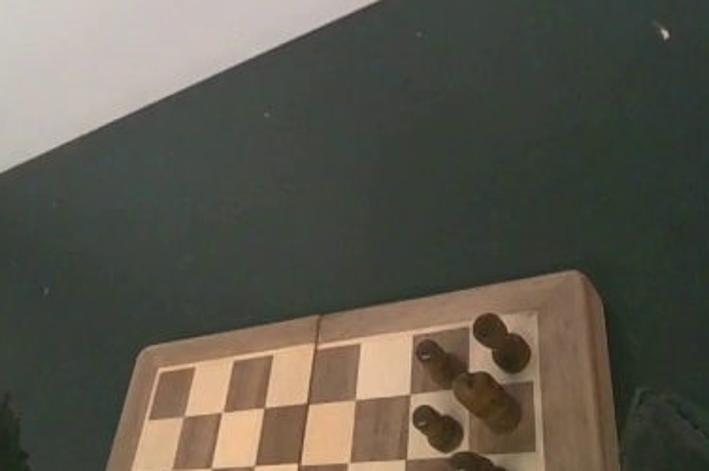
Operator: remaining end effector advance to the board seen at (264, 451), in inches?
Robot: 8.1 inches
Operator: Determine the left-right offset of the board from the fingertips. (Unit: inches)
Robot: 1.0 inches to the left
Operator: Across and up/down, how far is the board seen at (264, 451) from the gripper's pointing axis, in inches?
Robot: 1.0 inches to the left, 8.6 inches down
